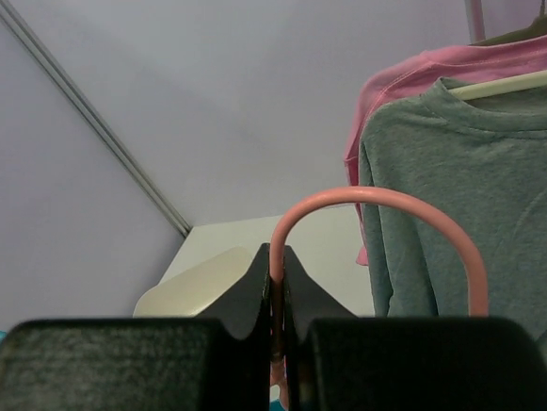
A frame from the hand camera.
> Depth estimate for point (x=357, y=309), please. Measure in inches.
27.9 in
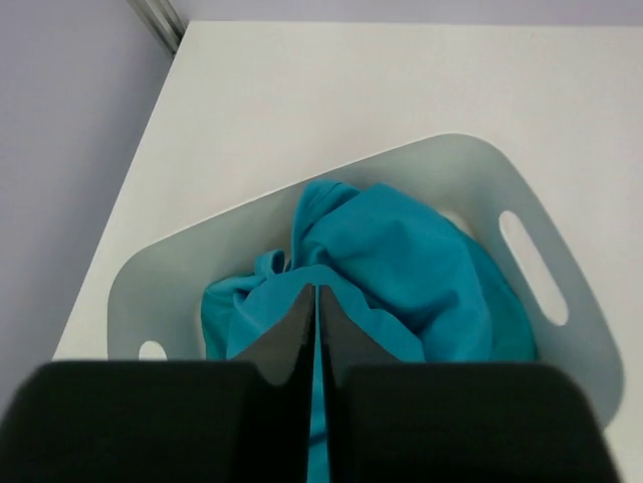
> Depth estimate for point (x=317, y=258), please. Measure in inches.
9.5 in
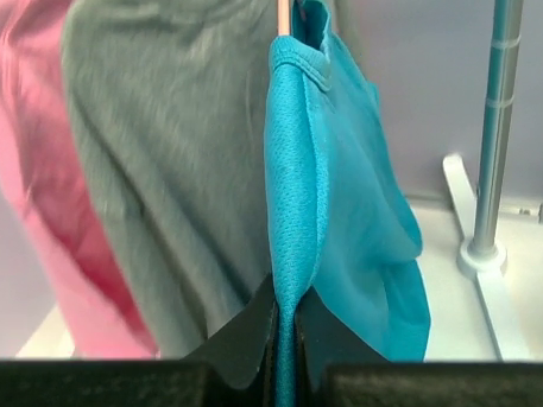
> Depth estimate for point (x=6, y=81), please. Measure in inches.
10.0 in
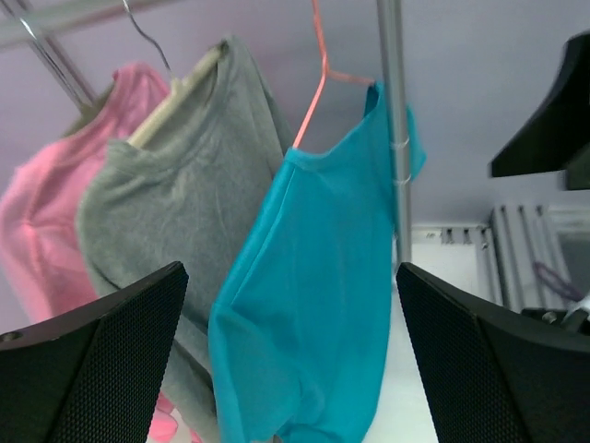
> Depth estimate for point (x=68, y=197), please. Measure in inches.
11.2 in
